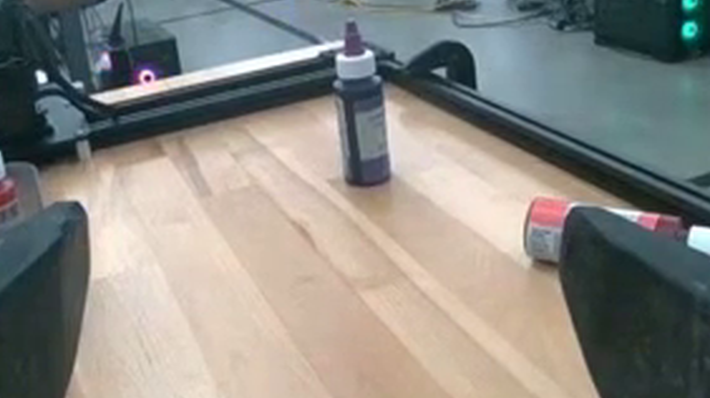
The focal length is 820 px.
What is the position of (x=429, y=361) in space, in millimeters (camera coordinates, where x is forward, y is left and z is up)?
(416, -34, -78)

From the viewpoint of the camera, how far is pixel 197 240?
1.817 feet

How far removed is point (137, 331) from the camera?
45.8 cm

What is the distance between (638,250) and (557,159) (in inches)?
20.72

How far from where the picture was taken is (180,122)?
76.5 centimetres

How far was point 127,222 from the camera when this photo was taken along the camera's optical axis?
1.931 ft

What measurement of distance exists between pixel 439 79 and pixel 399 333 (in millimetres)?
385

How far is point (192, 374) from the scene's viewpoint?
41.9 cm

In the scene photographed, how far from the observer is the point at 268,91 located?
79.6 cm

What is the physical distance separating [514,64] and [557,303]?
3.002m

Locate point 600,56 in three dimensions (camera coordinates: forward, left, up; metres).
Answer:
(3.366, -0.967, 0.578)

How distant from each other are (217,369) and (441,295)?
130 millimetres

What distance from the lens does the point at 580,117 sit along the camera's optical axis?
2.829m

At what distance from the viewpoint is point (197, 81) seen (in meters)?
0.830

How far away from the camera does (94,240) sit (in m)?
0.568

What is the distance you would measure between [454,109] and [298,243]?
0.248 metres

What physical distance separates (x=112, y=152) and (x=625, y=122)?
7.589ft

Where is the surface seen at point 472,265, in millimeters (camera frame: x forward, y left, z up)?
(494, -66, -37)
